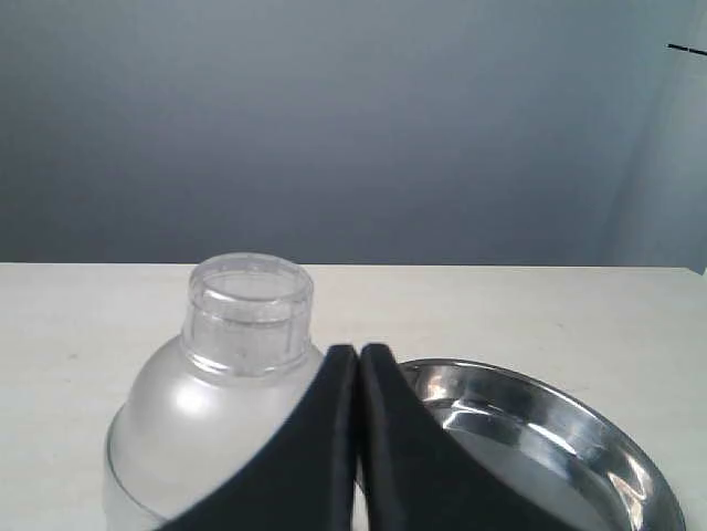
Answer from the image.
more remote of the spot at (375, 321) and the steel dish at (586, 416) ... the spot at (375, 321)
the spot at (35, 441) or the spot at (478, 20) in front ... the spot at (35, 441)
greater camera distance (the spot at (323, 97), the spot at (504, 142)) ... the spot at (504, 142)
